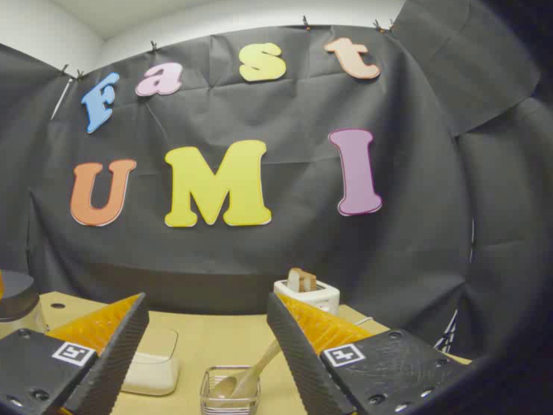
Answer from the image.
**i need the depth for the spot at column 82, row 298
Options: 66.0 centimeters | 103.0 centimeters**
66.0 centimeters

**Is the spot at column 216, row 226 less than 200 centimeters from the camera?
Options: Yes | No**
Yes

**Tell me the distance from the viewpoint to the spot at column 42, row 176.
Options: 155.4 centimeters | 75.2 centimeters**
75.2 centimeters

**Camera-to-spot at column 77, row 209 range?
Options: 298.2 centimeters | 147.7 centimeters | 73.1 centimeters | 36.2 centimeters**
73.1 centimeters

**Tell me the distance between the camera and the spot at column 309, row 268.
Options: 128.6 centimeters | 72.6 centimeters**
72.6 centimeters

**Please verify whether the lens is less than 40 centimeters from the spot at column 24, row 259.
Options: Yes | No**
No

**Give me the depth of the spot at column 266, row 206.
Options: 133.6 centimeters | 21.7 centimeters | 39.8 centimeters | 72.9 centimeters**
72.9 centimeters

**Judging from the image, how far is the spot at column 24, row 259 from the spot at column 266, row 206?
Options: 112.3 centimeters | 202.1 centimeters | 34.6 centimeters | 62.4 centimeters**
112.3 centimeters

